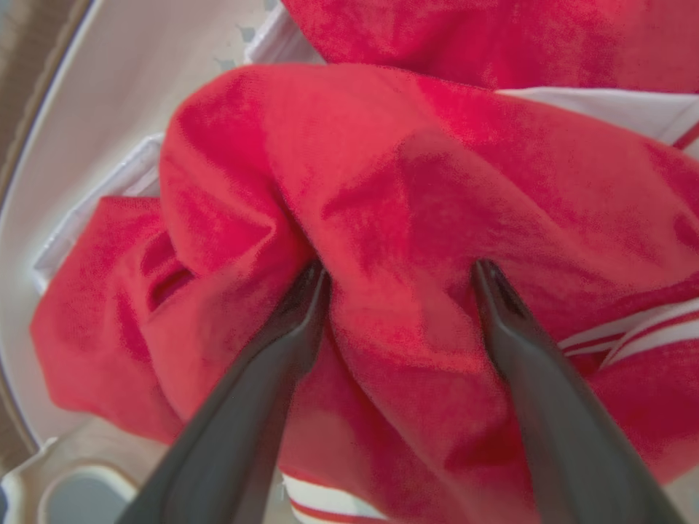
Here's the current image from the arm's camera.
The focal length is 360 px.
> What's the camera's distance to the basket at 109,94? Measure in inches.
4.0 inches.
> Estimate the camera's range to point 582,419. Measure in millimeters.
60 millimeters.
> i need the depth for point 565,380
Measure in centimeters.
6.7 centimeters.
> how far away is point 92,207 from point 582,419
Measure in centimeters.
14.0 centimeters.
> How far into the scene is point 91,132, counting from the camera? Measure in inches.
4.1 inches.
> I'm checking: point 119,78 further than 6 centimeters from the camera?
Yes.
